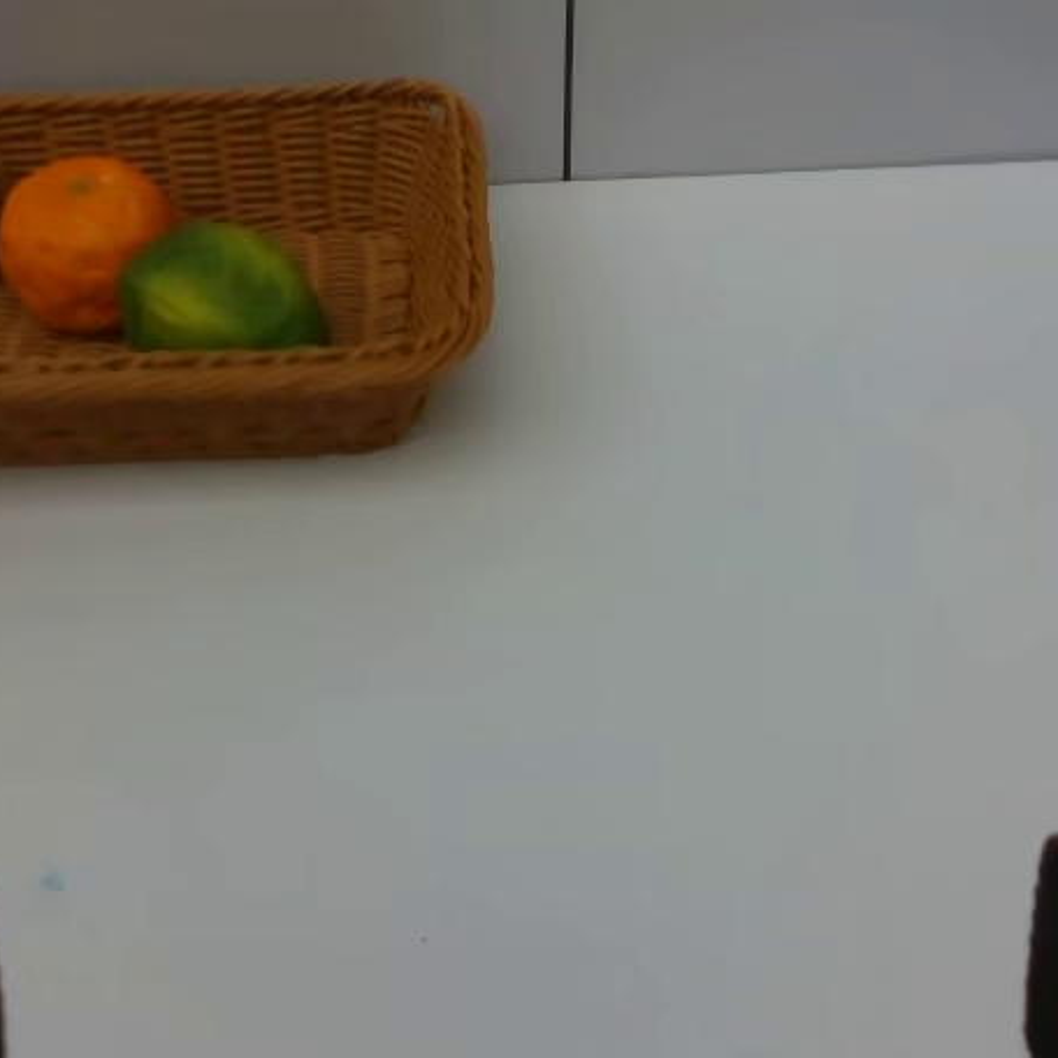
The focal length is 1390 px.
width of the green round fruit in scene: 6.8 centimetres
